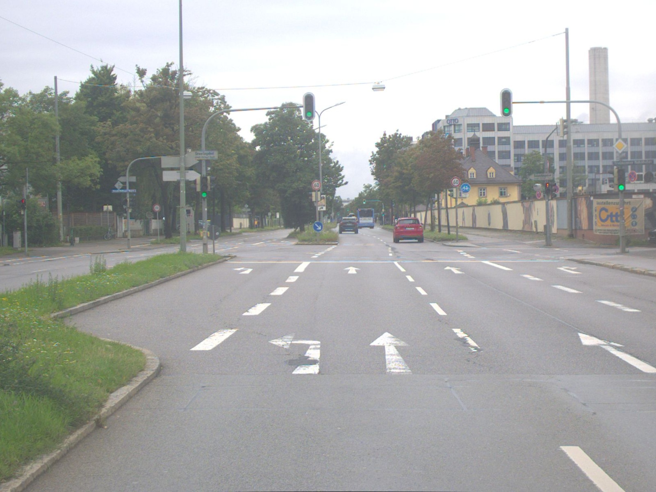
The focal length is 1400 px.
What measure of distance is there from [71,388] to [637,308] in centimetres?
1515

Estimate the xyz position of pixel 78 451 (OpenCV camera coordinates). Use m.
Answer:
(-1.57, 1.29, 8.87)

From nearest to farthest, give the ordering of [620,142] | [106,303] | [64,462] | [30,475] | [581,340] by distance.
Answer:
[30,475]
[64,462]
[581,340]
[106,303]
[620,142]

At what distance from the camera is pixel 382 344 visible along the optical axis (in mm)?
17080

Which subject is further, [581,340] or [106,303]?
[106,303]

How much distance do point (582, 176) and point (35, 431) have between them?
69.4 meters

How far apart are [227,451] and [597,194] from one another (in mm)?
62949

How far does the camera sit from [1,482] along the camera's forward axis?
7.63 meters

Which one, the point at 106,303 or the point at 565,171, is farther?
the point at 565,171

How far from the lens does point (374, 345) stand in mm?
16931

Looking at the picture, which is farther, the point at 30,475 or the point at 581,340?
the point at 581,340

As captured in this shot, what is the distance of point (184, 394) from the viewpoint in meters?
12.2

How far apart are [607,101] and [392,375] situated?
40066 millimetres

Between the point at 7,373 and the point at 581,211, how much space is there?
68484mm

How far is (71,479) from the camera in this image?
835 cm

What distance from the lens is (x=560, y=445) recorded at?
31.4 feet

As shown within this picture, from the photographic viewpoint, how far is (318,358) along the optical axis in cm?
1539

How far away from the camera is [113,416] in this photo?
10.3 metres

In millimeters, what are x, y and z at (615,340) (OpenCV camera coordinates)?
(3647, 1197, 17816)

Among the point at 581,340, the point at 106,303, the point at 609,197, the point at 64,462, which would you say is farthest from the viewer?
the point at 609,197

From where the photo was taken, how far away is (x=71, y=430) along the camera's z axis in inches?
360

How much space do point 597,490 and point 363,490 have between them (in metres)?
1.33

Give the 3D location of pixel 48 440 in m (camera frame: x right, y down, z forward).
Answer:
(-1.75, 1.22, 8.85)
